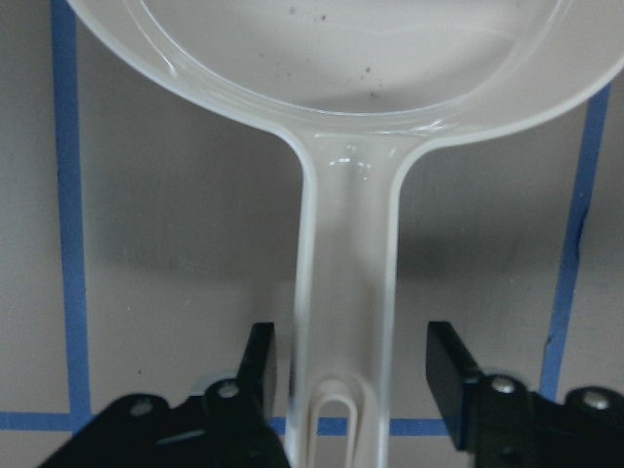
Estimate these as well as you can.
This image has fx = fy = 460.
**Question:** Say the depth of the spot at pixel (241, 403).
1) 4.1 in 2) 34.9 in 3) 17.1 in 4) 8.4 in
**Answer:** 1) 4.1 in

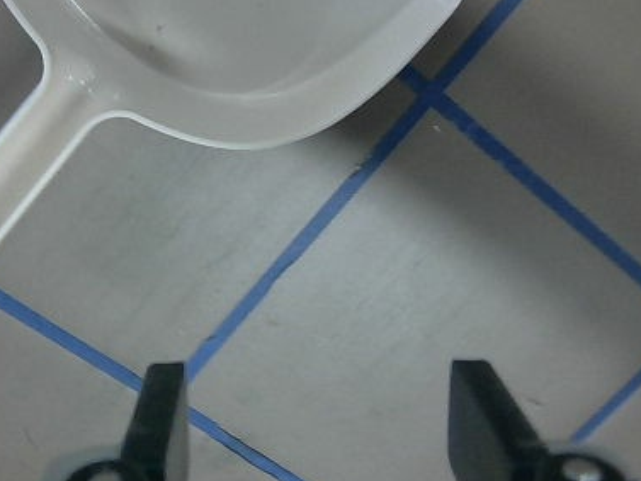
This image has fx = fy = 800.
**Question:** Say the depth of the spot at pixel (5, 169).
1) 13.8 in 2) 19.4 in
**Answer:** 1) 13.8 in

